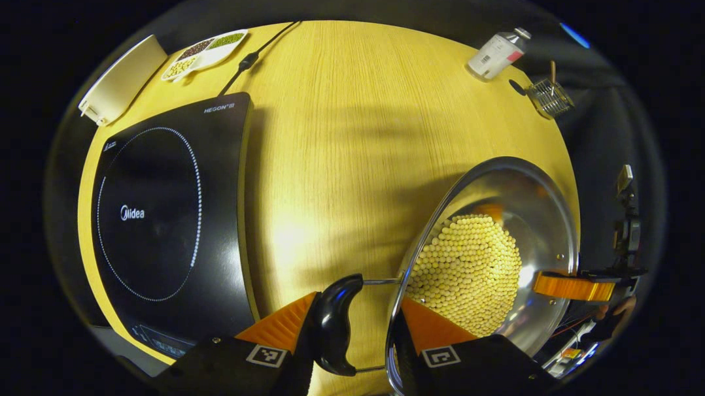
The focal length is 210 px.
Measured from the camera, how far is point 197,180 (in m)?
0.15

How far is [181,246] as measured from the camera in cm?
13.3

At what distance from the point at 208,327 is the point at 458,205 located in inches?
10.61

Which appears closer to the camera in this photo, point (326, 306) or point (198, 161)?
point (326, 306)

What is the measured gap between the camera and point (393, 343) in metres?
0.09

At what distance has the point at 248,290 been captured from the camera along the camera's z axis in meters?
0.14

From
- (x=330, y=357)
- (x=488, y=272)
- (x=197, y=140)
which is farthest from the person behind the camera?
(x=488, y=272)

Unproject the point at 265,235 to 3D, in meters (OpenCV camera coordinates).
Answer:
(-0.088, 0.042, 0.196)

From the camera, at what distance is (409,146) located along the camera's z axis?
0.763ft

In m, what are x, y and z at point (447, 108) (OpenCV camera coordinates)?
(0.134, -0.148, 0.251)

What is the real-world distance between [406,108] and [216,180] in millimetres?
235

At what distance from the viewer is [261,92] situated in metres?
0.22

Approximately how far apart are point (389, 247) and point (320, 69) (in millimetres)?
277

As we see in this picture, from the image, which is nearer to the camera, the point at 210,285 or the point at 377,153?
the point at 210,285

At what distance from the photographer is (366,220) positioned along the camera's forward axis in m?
0.21

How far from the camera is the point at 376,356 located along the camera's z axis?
18.1 centimetres

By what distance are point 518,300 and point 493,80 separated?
432mm

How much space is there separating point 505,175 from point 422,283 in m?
0.14

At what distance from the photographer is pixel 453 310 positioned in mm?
163

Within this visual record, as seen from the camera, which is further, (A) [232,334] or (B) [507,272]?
(B) [507,272]

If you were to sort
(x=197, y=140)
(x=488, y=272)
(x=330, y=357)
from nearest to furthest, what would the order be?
(x=330, y=357)
(x=197, y=140)
(x=488, y=272)

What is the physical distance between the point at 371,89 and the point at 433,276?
261mm

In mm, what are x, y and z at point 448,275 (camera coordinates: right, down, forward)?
(93, 83, 172)
